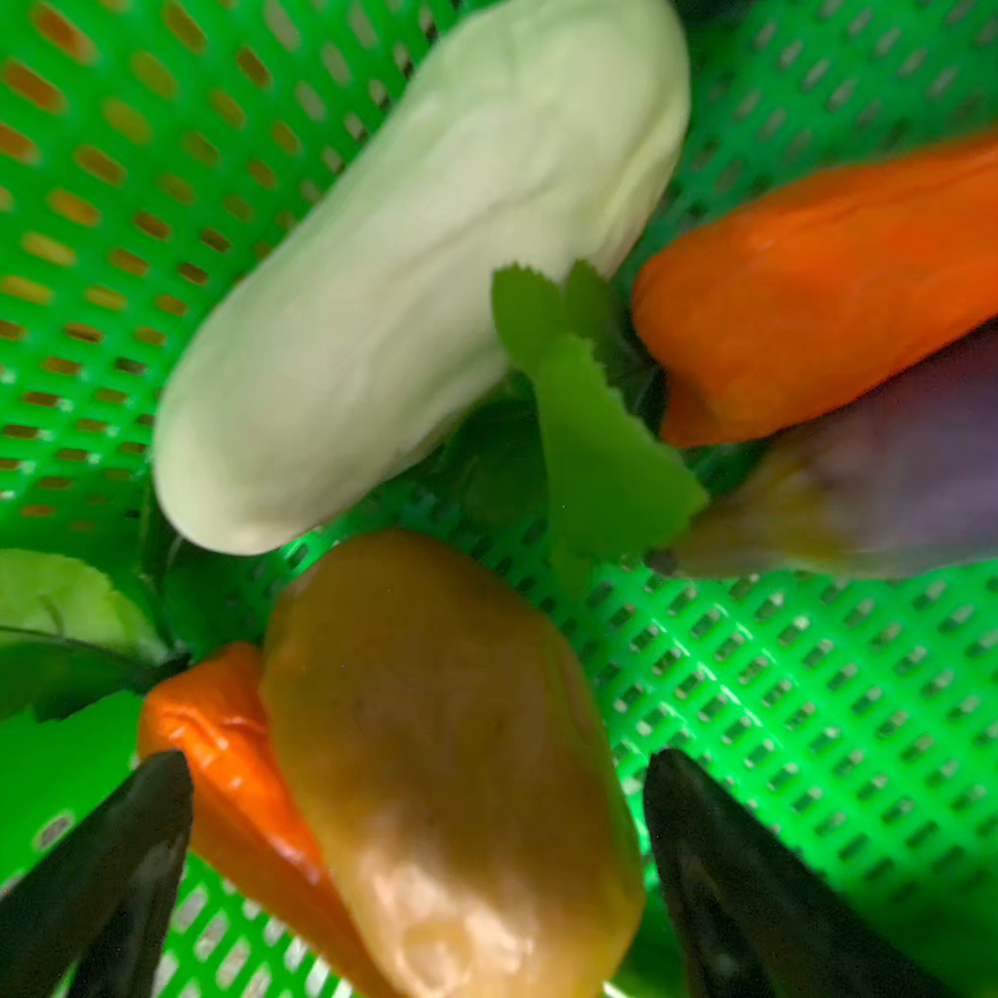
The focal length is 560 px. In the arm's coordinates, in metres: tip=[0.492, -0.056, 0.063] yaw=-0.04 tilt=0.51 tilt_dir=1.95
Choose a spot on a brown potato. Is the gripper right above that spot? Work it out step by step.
Brown potato: pixel (457, 759)
Where the gripper would land: (415, 789)
Error right in the picture ≈ 0.008 m
Error up in the picture ≈ 0.004 m
Picture right, in the arm's axes = (cos(yaw), sin(yaw)) = (cos(-0.04), sin(-0.04)) = (0.999, -0.040)
Picture up, in the arm's axes = (-sin(yaw), cos(yaw)) = (0.040, 0.999)
Move = error right · picture right + error up · picture up = 0.008 · (0.999, -0.040) + 0.004 · (0.040, 0.999) = (0.008, 0.004) m
New position = tip + move = (0.492, -0.056) + (0.008, 0.004) = (0.500, -0.052) m
Distance to move = √(0.008² + 0.004²) = 0.009 m
Lined up (within 0.02 m)? 0.009 < 0.02, so yes
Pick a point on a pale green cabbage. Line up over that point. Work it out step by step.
Pale green cabbage: pixel (412, 285)
Where the gripper would land: (415, 789)
Error right in the picture ≈ 0.002 m
Error up in the picture ≈ 0.076 m
Picture right, in the arm's axes = (cos(yaw), sin(yaw)) = (cos(-0.04), sin(-0.04)) = (0.999, -0.040)
Picture up, in the arm's axes = (-sin(yaw), cos(yaw)) = (0.040, 0.999)
Move = error right · picture right + error up · picture up = 0.002 · (0.999, -0.040) + 0.076 · (0.040, 0.999) = (0.005, 0.076) m
New position = tip + move = (0.492, -0.056) + (0.005, 0.076) = (0.497, 0.020) m
Distance to move = √(0.005² + 0.076²) = 0.076 m
Lined up before the move (within 0.02 m)? 0.076 ≥ 0.02, so no
